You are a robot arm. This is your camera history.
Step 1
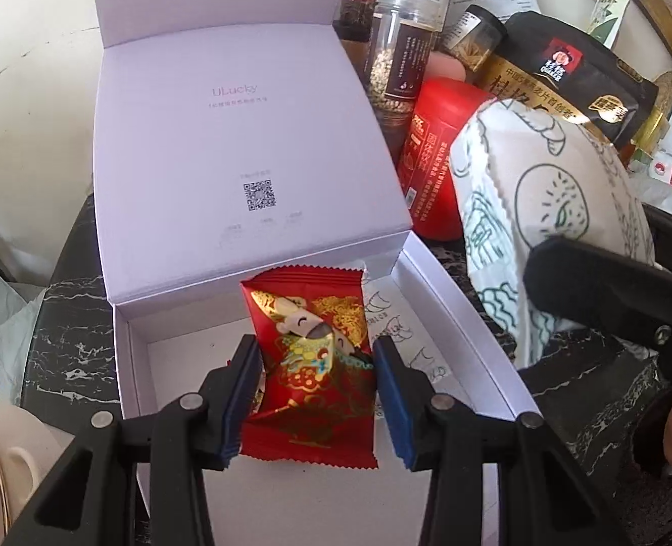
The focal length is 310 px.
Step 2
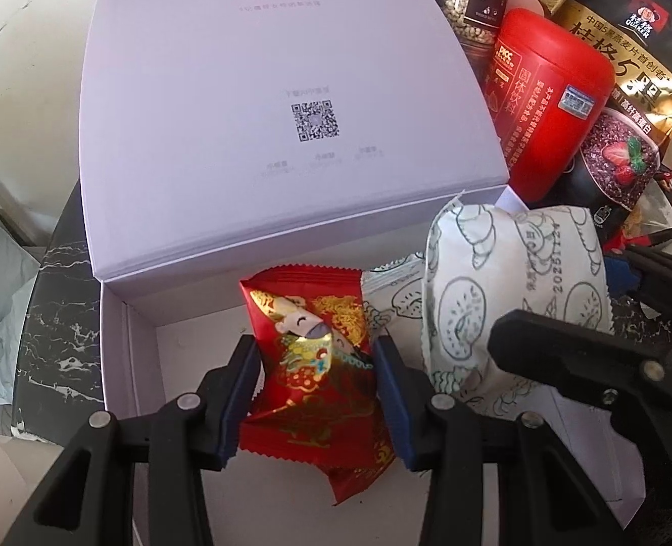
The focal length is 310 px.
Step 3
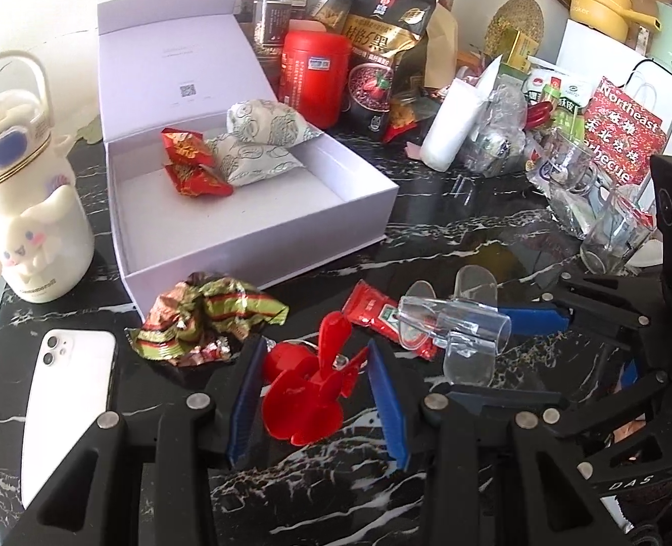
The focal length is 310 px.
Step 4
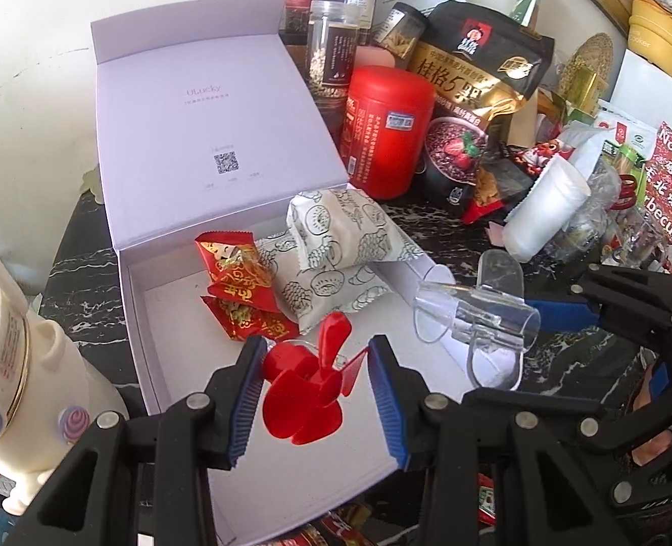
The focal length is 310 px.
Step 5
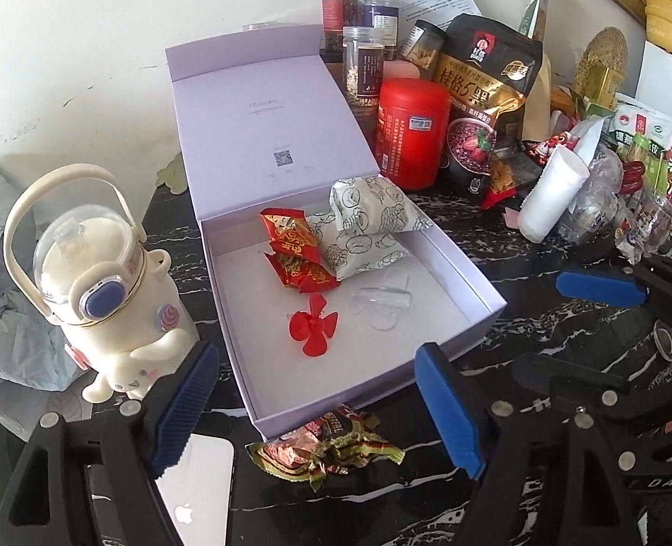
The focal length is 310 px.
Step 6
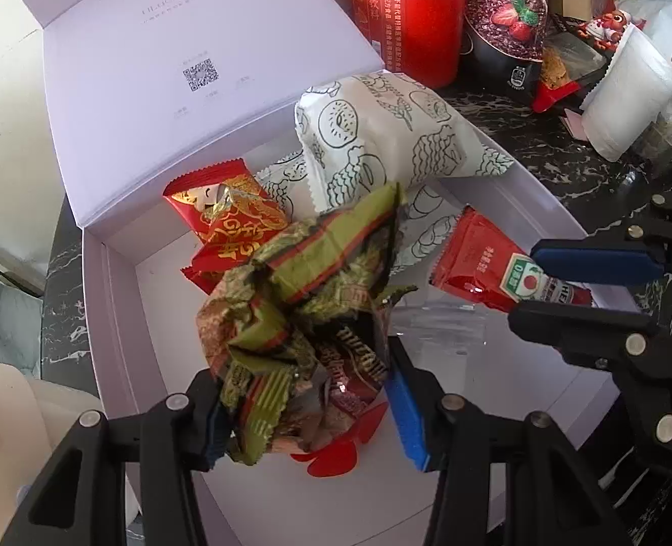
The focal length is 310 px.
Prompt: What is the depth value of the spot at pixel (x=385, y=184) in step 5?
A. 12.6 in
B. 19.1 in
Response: A

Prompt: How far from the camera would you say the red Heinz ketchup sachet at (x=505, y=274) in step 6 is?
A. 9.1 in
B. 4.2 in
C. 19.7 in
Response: B

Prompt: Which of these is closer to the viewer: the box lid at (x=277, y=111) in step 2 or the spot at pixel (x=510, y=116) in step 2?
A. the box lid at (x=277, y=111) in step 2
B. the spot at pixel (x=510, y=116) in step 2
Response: A

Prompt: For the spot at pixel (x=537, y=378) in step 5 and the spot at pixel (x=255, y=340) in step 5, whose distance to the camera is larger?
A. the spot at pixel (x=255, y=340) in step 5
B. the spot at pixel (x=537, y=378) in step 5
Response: A

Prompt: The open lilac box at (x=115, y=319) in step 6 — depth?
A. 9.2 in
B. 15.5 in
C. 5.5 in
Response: C

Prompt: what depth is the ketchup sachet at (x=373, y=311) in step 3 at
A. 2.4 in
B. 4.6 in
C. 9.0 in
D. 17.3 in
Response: C

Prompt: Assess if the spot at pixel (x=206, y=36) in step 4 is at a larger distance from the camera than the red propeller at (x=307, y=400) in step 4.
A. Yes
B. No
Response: A

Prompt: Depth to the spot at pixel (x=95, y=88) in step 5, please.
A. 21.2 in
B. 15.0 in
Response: B

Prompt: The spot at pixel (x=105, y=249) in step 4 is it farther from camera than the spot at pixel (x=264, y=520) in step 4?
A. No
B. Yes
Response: B

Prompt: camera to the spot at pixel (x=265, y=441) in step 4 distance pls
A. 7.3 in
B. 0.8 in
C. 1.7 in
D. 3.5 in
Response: A

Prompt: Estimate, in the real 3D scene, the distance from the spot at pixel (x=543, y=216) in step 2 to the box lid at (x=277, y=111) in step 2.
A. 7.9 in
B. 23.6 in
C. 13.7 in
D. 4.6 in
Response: D

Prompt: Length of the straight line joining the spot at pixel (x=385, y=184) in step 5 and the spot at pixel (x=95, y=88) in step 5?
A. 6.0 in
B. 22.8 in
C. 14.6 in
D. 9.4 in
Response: B

